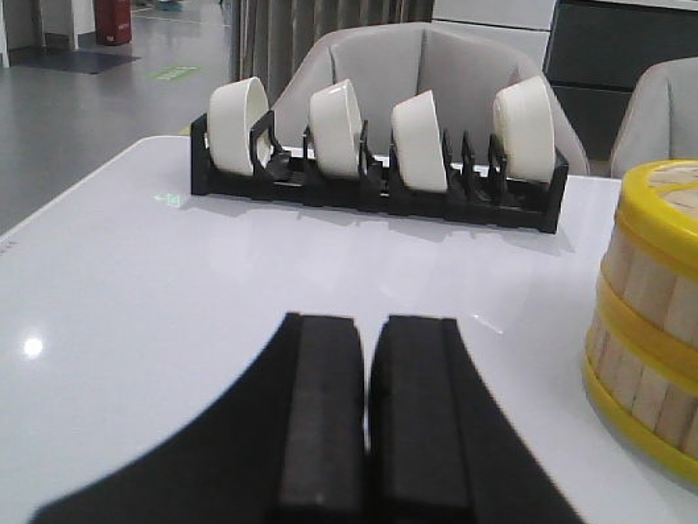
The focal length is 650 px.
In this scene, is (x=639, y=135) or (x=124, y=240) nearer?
(x=124, y=240)

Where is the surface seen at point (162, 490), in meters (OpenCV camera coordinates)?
(-0.020, 0.024, 0.072)

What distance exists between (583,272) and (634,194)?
233 mm

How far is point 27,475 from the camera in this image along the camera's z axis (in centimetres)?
34.3

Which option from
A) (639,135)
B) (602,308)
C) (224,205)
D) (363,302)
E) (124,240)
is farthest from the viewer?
(639,135)

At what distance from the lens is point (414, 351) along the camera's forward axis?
0.344ft

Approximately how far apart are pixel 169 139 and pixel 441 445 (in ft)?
2.852

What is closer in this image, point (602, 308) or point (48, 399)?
point (48, 399)

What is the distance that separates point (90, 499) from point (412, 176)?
2.094ft

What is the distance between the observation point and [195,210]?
67.2 centimetres

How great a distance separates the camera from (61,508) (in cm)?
6.8

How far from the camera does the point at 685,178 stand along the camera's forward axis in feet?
1.317

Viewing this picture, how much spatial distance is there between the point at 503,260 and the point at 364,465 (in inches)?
22.07

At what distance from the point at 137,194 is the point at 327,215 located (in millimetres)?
205

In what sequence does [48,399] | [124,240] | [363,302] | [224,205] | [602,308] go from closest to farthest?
[48,399]
[602,308]
[363,302]
[124,240]
[224,205]

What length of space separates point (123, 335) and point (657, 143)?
33.45 inches

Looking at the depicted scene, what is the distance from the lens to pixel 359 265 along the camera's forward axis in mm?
587

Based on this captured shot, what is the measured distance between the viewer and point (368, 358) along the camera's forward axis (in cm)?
45.1

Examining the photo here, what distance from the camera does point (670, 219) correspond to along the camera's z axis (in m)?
0.354

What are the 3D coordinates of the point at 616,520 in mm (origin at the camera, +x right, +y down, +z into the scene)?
(139, 133, 343)

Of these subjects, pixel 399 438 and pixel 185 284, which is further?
pixel 185 284

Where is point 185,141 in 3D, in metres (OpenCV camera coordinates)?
(-0.224, -0.165, 0.886)

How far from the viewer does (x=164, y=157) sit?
814 mm
